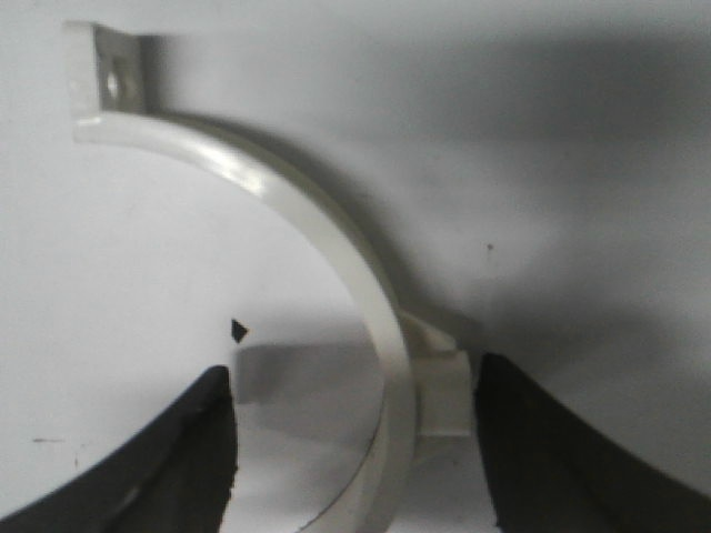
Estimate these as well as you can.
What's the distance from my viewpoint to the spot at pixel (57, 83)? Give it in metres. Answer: 0.122
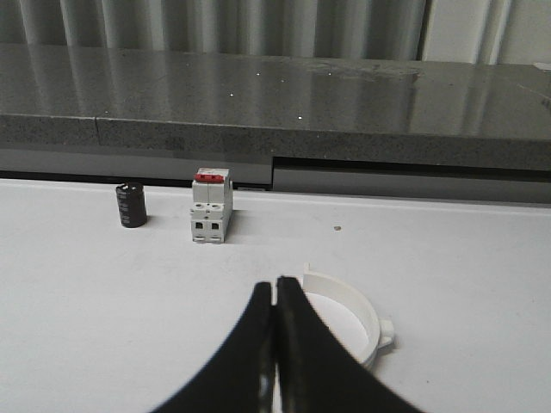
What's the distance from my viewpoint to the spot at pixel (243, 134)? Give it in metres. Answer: 0.549
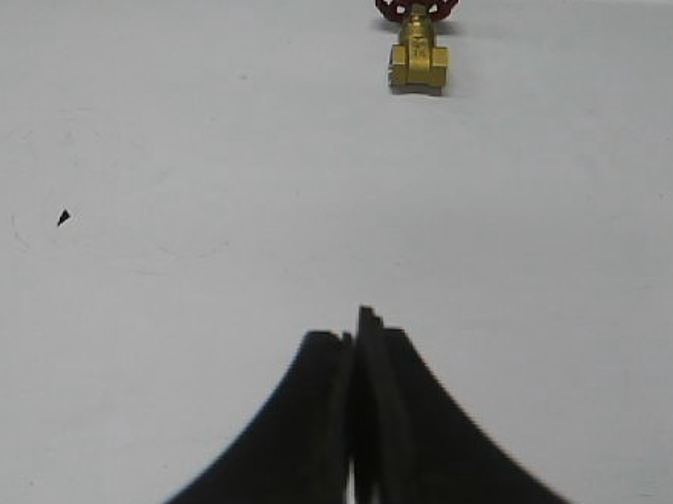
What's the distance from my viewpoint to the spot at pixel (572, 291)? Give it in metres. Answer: 0.375
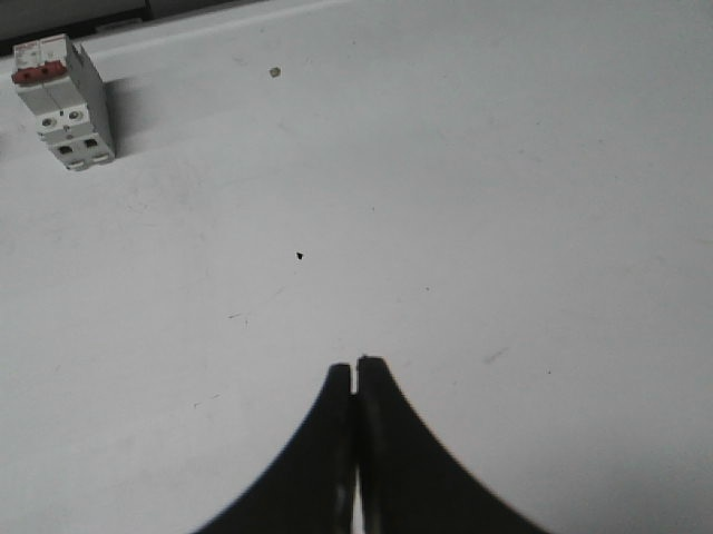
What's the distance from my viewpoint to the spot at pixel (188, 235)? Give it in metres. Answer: 0.377
